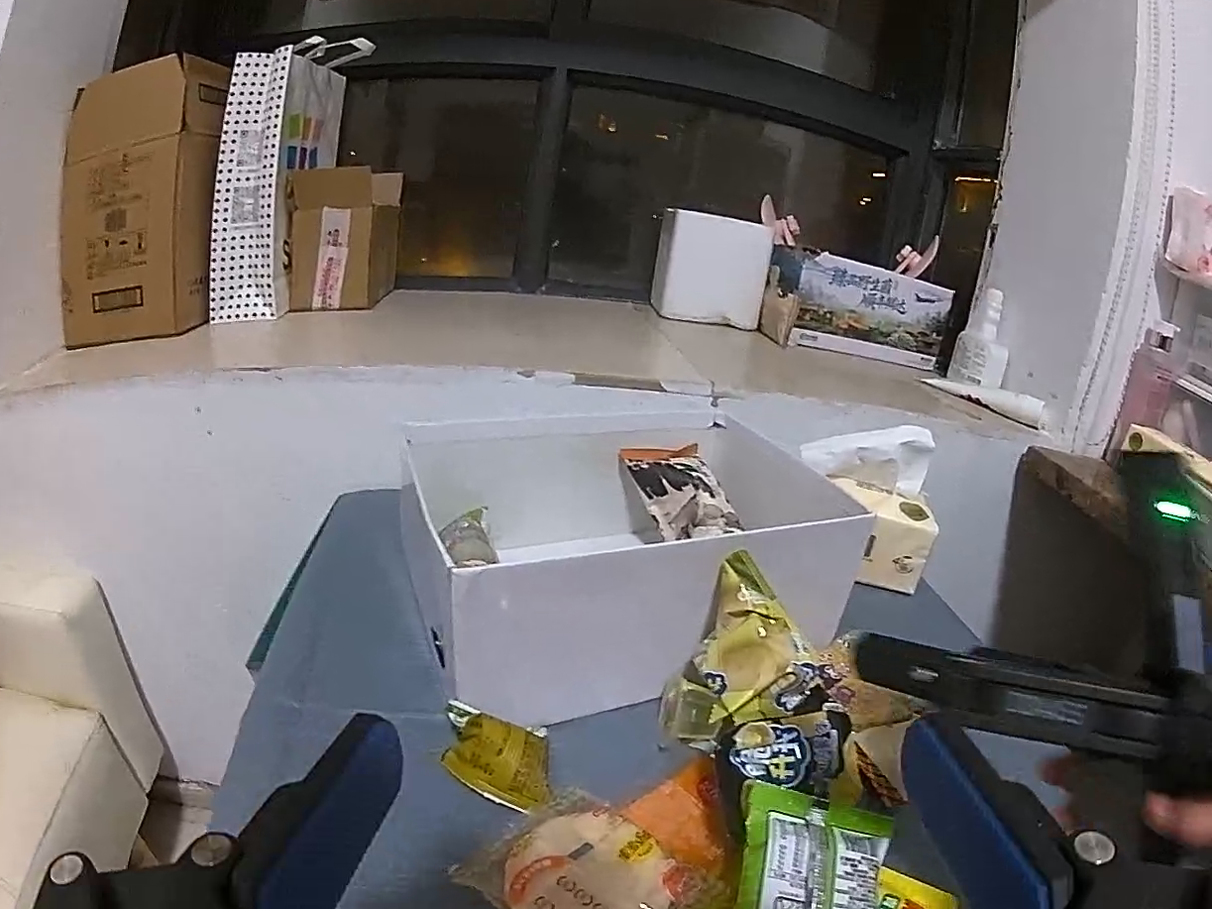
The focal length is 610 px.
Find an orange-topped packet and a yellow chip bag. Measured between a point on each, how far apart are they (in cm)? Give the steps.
Orange-topped packet: pixel (678, 495), depth: about 49.7 cm
Yellow chip bag: pixel (757, 658), depth: about 31.6 cm
Offset in the image plane: about 10.6 cm
Depth offset = 49.7 - 31.6 = 18.1 cm
Distance = sqrt(offset in the image plane^2 + depth offset^2) = sqrt(10.6^2 + 18.1^2) = 21.0 cm
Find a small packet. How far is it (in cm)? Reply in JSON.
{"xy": [470, 539], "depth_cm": 40.9}
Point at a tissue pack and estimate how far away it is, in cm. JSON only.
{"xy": [896, 529], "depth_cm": 51.3}
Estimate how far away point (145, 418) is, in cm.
46.7
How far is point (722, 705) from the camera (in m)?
0.320
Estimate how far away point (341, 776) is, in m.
0.083
